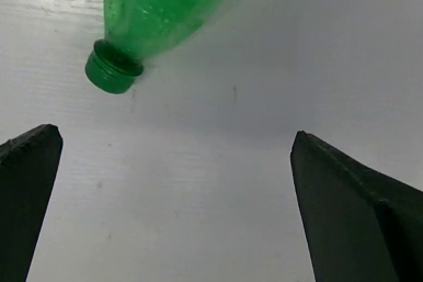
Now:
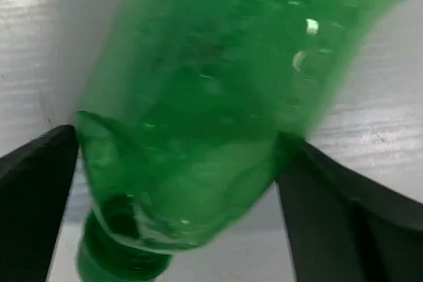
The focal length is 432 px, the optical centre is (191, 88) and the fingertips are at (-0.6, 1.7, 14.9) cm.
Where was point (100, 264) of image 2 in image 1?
[99, 56]
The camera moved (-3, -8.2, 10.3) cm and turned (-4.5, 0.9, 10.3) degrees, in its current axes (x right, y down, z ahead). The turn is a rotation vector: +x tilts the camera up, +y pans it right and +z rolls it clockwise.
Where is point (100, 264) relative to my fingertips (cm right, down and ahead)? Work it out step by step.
Same point in image 1: (99, 56)
Lens distortion: small
Corrected for the turn = (99, 56) rotated by (4.5, -0.9, -10.3) degrees = (84, 39)
Shift in y = 39 - 264 = -225 px
Pixels from centre = 39 - 88 = -49 px
Depth = (focal length × move down - pixels from centre × move ahead) / shift = (432 × (-8.2) - (-49) × 10.3) / (-225) = (-3542.4 - (-504.7)) / (-225) = -3037.7 / (-225) = 13.5 cm
Right of the camera = (x - centre x) × depth / focal length = (100 - 191) × 13.5 / 432 = -2.8 cm
Down from the camera = (y - centre y) × depth / focal length = (264 - 88) × 13.5 / 432 = 5.5 cm
From the fingertips = (right, down, depth) - fingertips = (-2.8, 5.5, 13.5) - (-0.6, 1.7, 14.9) = (-2.2, 3.8, -1.4) cm
Would the fingertips close on that exact spot? maybe
